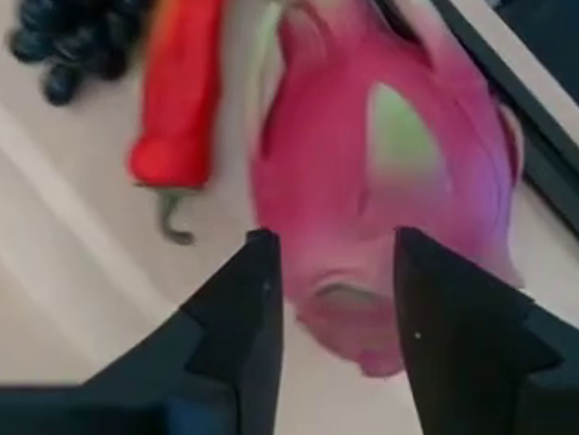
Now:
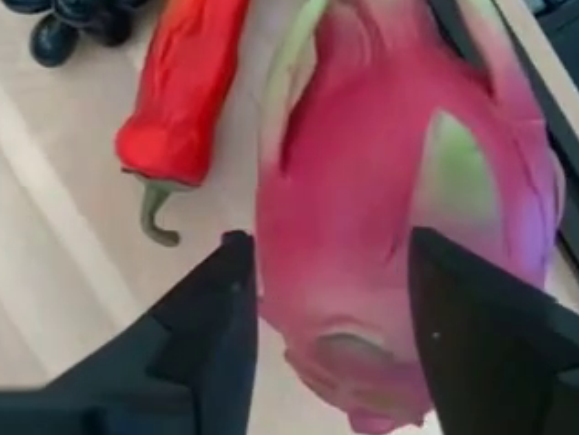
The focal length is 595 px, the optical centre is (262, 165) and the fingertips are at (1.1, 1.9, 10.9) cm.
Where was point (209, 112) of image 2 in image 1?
[202, 122]
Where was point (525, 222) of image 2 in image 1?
[472, 170]
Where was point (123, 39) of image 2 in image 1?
[120, 72]
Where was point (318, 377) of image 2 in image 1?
[324, 330]
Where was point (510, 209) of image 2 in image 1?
[455, 160]
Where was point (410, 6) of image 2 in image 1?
[351, 2]
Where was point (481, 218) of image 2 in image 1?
[427, 169]
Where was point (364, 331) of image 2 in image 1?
[352, 279]
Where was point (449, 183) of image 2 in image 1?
[395, 143]
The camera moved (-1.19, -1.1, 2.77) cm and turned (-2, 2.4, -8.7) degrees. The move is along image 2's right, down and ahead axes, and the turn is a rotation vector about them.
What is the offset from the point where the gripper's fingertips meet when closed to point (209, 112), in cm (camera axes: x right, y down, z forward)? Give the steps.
In image 1: (202, 122)
Lens distortion: small
Without the rotation = (202, 122) rotated by (2, -2.4, 8.7) degrees = (185, 90)
Parallax in x = 185 - 209 = -24 px
Pixels from centre = 185 - 262 = -77 px
Depth = (focal length * move right - pixels from centre * move ahead) / parallax = (595 * (-1.19) - (-77) * 2.77) / (-24) = (-708.05 - (-213.29)) / (-24) = -494.76 / (-24) = 20.6 cm
Right of the camera = (x - centre x) * depth / focal length = (209 - 262) * 20.6 / 595 = -1.8 cm
Down from the camera = (y - centre y) * depth / focal length = (112 - 165) * 20.6 / 595 = -1.8 cm
Offset = (right, down, depth) - fingertips = (-1.8, -1.8, 20.6) - (1.1, 1.9, 10.9) = (-2.9, -3.7, 9.7) cm
Would closing now pinch that exact spot? no
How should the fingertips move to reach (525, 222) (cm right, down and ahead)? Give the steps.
In image 1: (472, 170)
Lens distortion: small
Without the rotation = (472, 170) rotated by (2, -2.4, 8.7) degrees = (443, 179)
Parallax in x = 443 - 525 = -82 px
Pixels from centre = 443 - 262 = 181 px
Depth = (focal length * move right - pixels from centre * move ahead) / parallax = (595 * (-1.19) - 181 * 2.77) / (-82) = (-708.05 - 501.37) / (-82) = -1209.42 / (-82) = 14.7 cm
Right of the camera = (x - centre x) * depth / focal length = (525 - 262) * 14.7 / 595 = 6.5 cm
Down from the camera = (y - centre y) * depth / focal length = (222 - 165) * 14.7 / 595 = 1.4 cm
Offset = (right, down, depth) - fingertips = (6.5, 1.4, 14.7) - (1.1, 1.9, 10.9) = (5.4, -0.5, 3.8) cm
Would closing now pinch that exact spot? no
